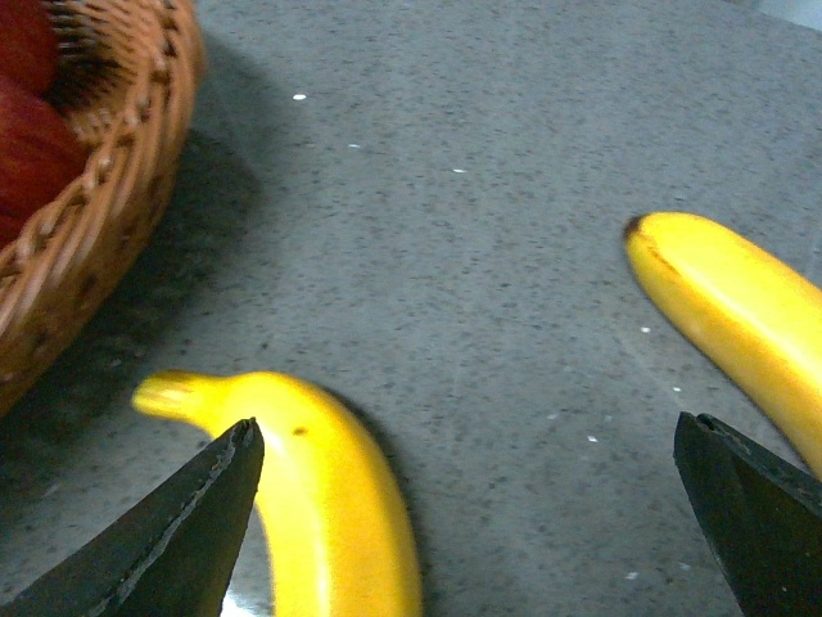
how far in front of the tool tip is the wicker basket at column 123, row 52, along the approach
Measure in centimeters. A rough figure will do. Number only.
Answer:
18
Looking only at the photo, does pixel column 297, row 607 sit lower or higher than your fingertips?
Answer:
lower
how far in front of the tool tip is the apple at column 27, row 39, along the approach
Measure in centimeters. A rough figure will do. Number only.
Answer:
15
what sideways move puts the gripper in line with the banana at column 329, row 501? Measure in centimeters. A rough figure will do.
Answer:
3 to the left
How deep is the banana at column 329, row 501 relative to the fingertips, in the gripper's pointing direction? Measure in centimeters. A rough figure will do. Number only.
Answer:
2
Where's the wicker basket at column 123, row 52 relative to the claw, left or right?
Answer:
left
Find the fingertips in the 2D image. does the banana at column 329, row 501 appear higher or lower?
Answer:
lower
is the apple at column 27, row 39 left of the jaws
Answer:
yes
